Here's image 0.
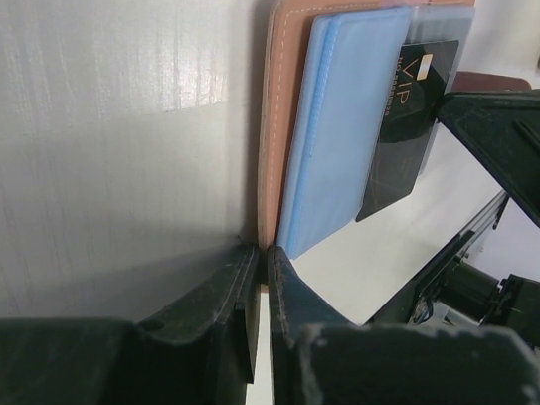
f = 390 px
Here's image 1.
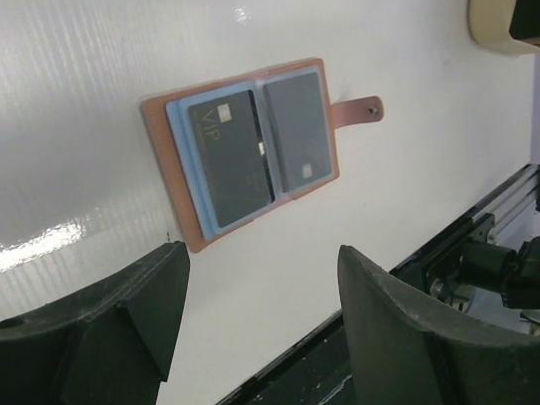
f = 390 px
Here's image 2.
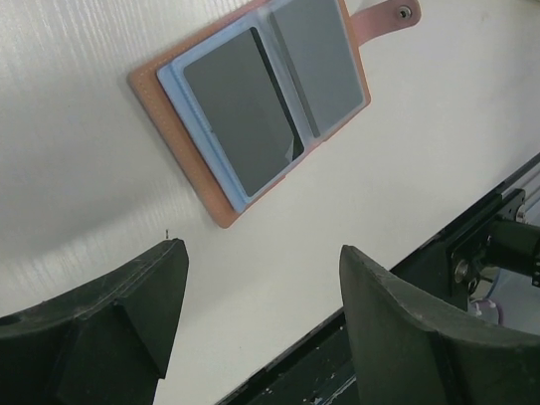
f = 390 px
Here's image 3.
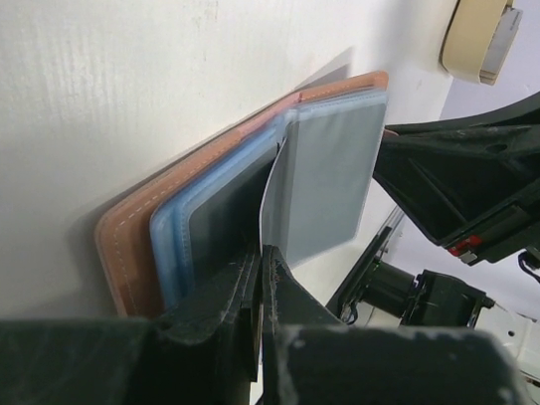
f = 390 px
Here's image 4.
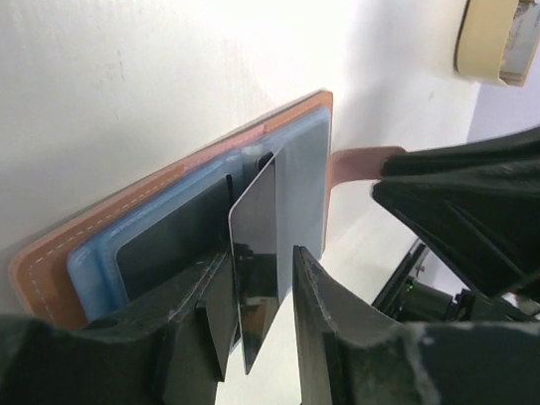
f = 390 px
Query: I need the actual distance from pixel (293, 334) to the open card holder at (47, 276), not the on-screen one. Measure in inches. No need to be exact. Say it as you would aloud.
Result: seven inches
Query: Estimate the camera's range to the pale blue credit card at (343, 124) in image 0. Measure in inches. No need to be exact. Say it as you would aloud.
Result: six inches
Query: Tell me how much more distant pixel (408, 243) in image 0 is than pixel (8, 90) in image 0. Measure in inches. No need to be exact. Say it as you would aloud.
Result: ten inches
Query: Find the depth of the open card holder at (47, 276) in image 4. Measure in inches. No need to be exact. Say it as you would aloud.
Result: four inches
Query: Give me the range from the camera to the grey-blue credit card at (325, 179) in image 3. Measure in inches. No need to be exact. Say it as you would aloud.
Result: seven inches
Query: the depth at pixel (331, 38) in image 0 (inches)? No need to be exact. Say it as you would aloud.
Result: five inches
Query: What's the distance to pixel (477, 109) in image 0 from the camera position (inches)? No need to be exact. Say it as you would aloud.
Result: eight inches
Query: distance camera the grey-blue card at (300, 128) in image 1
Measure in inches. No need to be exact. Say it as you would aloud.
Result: twelve inches
